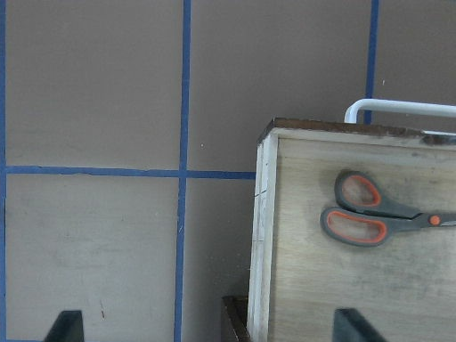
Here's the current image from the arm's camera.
**Question:** Find the left/right offset of the scissors relative to the tips of the gripper.
**Answer:** 0.179 metres right

**Question:** If the gripper moves 0.6 metres in the direction it points, is it still short of the scissors, or not?
**Answer:** no

